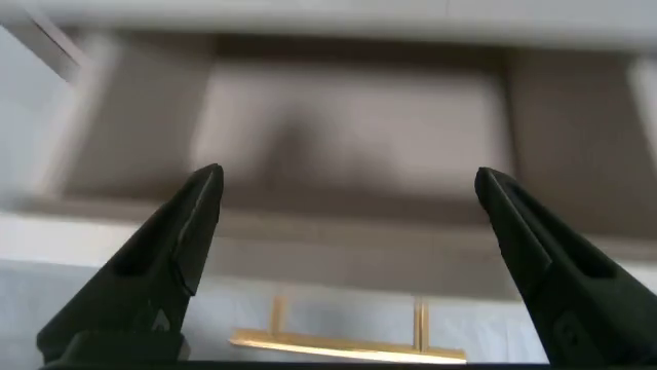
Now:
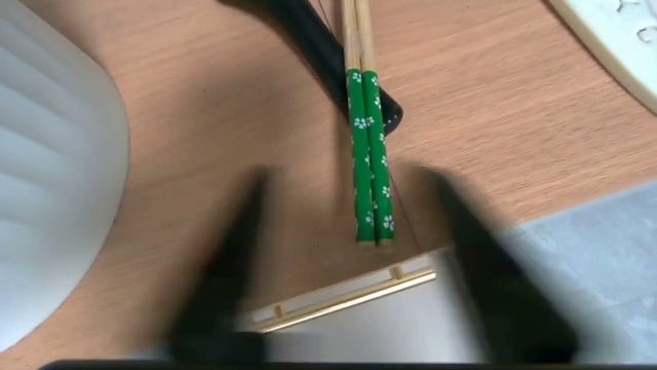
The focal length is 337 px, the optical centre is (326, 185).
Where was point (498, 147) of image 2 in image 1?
out of view
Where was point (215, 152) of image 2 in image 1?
out of view
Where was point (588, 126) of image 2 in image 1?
out of view
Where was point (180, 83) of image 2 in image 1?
out of view
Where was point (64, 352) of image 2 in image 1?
out of view
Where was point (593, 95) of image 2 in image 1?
out of view
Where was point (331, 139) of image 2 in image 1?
out of view
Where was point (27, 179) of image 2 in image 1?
out of view
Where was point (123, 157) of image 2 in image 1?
out of view
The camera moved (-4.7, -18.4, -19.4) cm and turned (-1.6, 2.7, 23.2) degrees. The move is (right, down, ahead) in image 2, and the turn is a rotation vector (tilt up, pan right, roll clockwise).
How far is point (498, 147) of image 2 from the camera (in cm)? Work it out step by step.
Same point in image 1: out of view, so can't triangulate
Depth ≈ 14.7 cm
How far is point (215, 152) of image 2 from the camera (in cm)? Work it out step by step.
Same point in image 1: out of view, so can't triangulate
Depth ≈ 16.8 cm
